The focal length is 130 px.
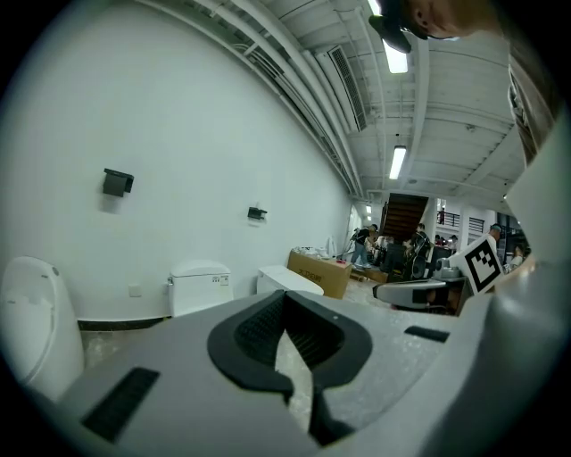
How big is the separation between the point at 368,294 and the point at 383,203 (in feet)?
13.159

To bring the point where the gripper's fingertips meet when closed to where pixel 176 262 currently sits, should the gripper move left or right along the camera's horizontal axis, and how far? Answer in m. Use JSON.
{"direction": "left", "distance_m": 0.823}

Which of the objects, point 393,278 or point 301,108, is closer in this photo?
point 301,108

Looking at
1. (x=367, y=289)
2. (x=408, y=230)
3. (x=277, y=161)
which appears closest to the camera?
(x=277, y=161)

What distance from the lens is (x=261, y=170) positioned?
1368mm

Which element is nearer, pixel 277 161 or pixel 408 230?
pixel 277 161

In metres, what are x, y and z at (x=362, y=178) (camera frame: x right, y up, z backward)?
(2.489, 1.471, -3.809)

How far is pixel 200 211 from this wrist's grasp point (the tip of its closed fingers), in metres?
1.082

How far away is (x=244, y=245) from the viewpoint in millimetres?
1331

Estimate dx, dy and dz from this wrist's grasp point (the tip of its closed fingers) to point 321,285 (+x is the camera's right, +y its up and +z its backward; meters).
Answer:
(0.478, -0.734, -1.528)

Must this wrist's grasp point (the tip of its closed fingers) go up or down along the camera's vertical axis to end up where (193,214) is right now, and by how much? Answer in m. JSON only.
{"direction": "up", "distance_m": 0.133}

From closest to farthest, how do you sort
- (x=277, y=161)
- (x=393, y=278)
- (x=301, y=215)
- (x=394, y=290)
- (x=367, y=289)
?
(x=394, y=290) < (x=277, y=161) < (x=301, y=215) < (x=367, y=289) < (x=393, y=278)

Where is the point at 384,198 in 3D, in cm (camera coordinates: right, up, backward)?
(371.0, 98.8, -429.8)

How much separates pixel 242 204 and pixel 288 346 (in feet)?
4.418

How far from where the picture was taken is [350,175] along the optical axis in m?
3.106

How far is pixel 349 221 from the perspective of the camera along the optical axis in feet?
15.882

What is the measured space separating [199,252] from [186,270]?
0.351 m

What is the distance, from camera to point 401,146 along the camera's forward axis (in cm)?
159.4

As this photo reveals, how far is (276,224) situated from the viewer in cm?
167.1

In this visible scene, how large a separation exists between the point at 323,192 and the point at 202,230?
7.669 feet

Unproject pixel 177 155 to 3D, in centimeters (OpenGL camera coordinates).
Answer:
(-75.6, 48.9, -73.6)

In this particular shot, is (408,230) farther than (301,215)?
Yes

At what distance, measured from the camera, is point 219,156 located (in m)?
0.988

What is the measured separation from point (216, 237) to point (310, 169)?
1830mm

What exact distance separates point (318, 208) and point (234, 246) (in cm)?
185.9

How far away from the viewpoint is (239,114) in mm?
1030

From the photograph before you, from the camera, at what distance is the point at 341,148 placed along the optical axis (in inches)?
89.14
